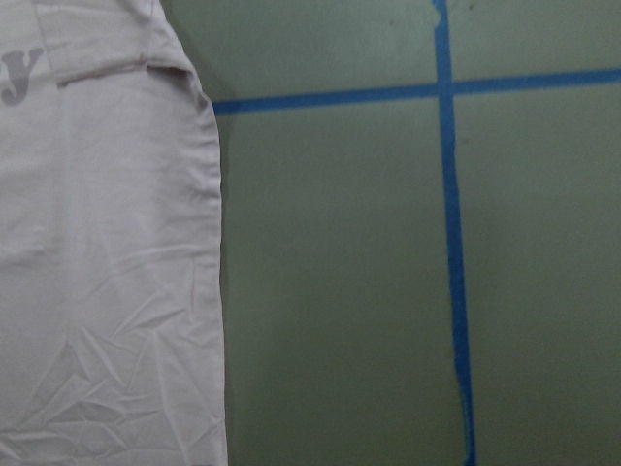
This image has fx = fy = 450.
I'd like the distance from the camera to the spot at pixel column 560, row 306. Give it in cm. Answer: about 29 cm
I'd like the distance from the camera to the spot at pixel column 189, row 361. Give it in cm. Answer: about 32 cm
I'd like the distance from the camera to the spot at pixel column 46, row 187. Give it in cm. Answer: about 34 cm
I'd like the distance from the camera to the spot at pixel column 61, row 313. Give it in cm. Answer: about 33 cm
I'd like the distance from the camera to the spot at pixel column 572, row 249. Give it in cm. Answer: about 29 cm
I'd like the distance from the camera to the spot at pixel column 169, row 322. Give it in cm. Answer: about 32 cm
